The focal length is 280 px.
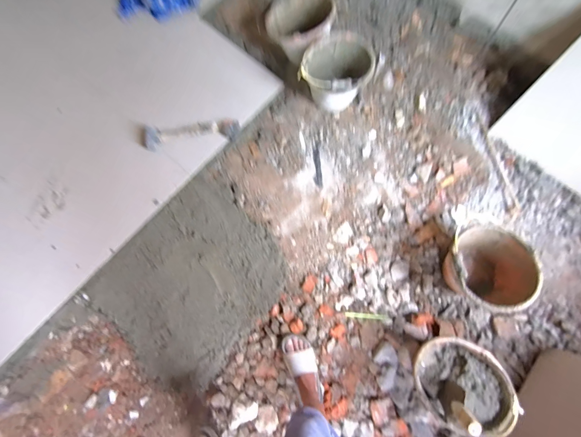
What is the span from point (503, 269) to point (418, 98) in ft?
2.659

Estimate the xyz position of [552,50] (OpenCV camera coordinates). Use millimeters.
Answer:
(1065, -682, 1151)

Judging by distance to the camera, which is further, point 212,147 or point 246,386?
point 212,147

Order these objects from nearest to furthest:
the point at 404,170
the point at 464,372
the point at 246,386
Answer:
the point at 464,372 → the point at 246,386 → the point at 404,170

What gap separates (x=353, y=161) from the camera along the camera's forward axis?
1.247 m

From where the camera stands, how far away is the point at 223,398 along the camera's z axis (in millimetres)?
1045

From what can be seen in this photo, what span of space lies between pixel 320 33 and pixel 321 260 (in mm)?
914

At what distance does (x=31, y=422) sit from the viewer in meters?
1.050

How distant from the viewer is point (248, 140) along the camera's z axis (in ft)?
4.177

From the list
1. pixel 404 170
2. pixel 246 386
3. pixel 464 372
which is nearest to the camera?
pixel 464 372

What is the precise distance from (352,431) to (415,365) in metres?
0.346

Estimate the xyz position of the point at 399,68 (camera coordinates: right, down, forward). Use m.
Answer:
(0.513, -0.705, 1.331)

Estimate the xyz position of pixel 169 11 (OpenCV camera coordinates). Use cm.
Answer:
(-58.8, -100.5, 138.0)

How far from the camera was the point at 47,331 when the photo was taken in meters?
1.127

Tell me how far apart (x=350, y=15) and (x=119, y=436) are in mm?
2070

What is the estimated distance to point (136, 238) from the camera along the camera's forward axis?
1188 mm

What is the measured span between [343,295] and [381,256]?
223 mm

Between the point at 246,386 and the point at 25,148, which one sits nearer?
the point at 246,386

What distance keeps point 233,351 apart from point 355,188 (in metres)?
0.823

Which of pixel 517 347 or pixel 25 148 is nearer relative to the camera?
pixel 517 347

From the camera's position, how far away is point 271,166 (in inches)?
49.56

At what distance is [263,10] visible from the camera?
49.12 inches

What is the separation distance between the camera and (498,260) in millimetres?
1079
